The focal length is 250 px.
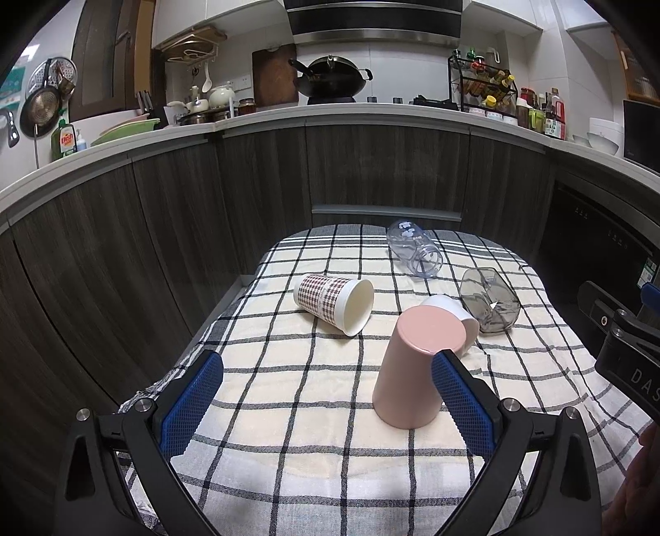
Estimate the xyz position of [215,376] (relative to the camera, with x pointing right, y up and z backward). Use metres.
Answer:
(-0.047, -0.041, -0.094)

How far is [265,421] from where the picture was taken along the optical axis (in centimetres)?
22.2

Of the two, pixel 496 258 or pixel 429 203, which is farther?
pixel 429 203

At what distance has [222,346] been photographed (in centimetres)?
31.0

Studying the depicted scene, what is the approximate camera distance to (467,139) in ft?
2.283

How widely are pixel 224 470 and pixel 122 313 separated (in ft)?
1.896

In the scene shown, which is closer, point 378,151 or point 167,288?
point 167,288

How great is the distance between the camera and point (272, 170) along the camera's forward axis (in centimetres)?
89.5

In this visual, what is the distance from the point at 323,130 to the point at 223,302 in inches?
32.55

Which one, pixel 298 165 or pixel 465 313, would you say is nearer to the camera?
pixel 465 313

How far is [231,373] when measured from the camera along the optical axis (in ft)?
0.895

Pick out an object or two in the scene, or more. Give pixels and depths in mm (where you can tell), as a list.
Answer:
- white cup (469,328)
- grey square glass (489,299)
- checked cloth (289,396): 249 mm
- pink cup (411,367): 171 mm
- checked paper cup (334,303): 299 mm
- clear blue glass (415,254)

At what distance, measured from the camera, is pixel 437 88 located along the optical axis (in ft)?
3.264

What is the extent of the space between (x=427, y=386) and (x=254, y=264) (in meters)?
1.089

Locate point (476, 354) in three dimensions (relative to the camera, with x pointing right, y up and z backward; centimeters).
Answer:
(19.0, -9.5, -27.4)

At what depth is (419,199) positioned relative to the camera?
0.864m

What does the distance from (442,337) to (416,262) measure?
25.2 cm

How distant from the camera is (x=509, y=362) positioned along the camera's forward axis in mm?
256
